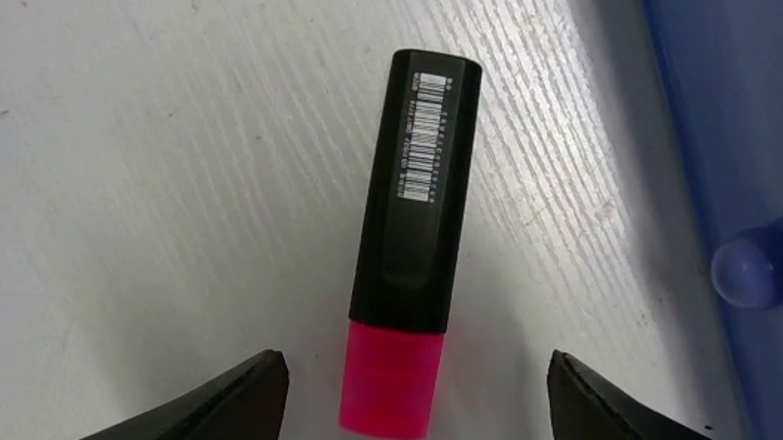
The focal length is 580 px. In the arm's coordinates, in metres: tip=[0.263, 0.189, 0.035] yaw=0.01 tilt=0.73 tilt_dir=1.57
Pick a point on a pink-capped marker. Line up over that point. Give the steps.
Pink-capped marker: pixel (404, 274)
Where the gripper would land: (416, 357)
Offset right in the picture ≈ -0.004 m
Offset up in the picture ≈ 0.023 m
Picture right, in the arm's axes = (cos(yaw), sin(yaw)) = (cos(0.01), sin(0.01)) = (1.000, 0.010)
Picture up, in the arm's axes = (-sin(yaw), cos(yaw)) = (-0.010, 1.000)
Move = offset right × picture right + offset up × picture up = -0.004 × (1.000, 0.010) + 0.023 × (-0.010, 1.000) = (-0.004, 0.023) m
Goal = tip + move = (0.263, 0.189) + (-0.004, 0.023) = (0.259, 0.212) m
Distance to move = √((-0.004)² + 0.023²) = 0.023 m
Lined up to begin with (within 0.02 m)? 0.023 ≥ 0.02, so no
